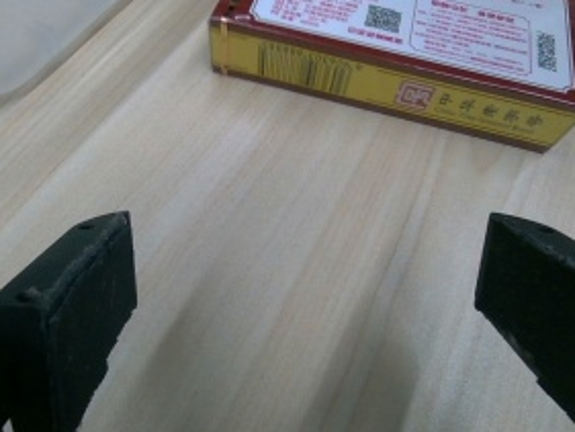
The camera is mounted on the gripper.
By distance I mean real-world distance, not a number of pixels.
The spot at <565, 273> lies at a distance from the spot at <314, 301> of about 7 centimetres.
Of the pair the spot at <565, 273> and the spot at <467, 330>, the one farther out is the spot at <467, 330>.
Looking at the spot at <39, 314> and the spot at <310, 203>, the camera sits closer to the spot at <39, 314>.
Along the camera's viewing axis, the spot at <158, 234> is 13 centimetres out.
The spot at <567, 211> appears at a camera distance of 15 centimetres.
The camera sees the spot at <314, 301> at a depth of 13 centimetres.
